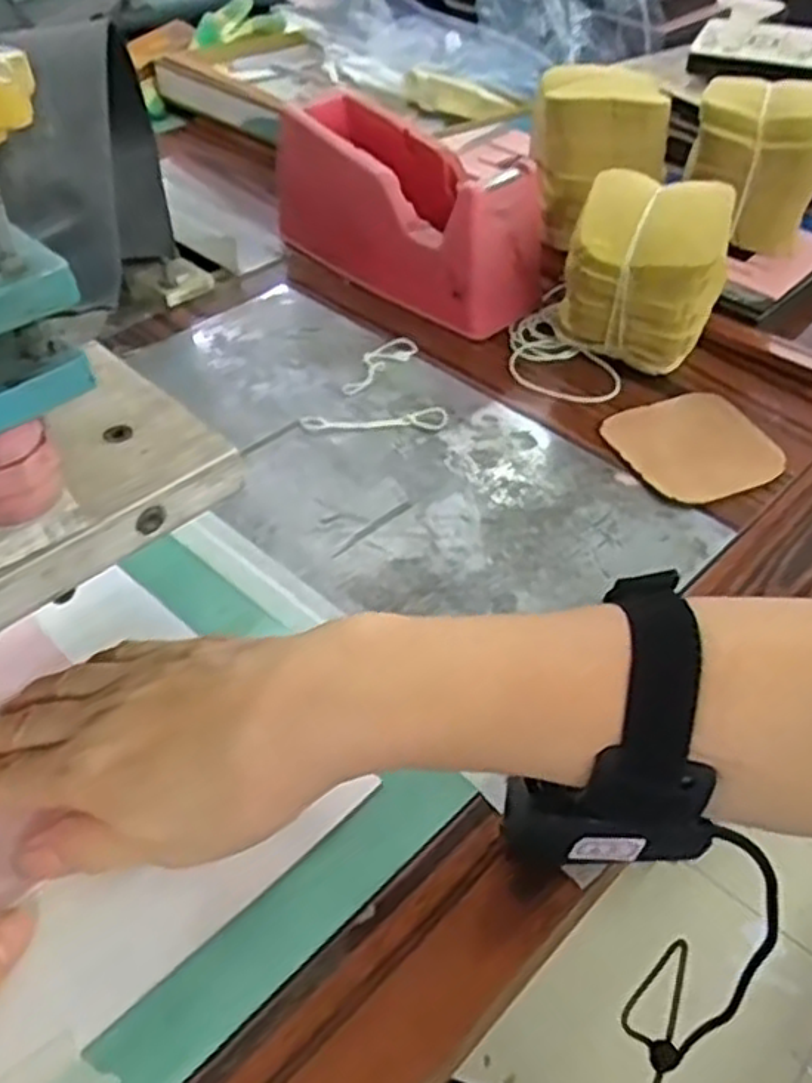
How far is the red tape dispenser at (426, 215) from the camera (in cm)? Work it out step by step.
Endpoints: (276, 167), (541, 264)
Actual size ≈ 18.7 cm
Apparent size = sqrt((541 - 276)^2 + (264 - 167)^2) = 282 px
Focal length ≈ 910 px
Distance = focal length * actual size / apparent size = 910 * 18.7 / 282 = 60.3 cm
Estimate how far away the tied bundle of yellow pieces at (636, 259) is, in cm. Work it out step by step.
Endpoints: (678, 181), (649, 375)
Actual size ≈ 11.4 cm
Apparent size = sqrt((678 - 649)^2 + (375 - 181)^2) = 196 px
Distance = focal length * actual size / apparent size = 910 * 11.4 / 196 = 52.9 cm
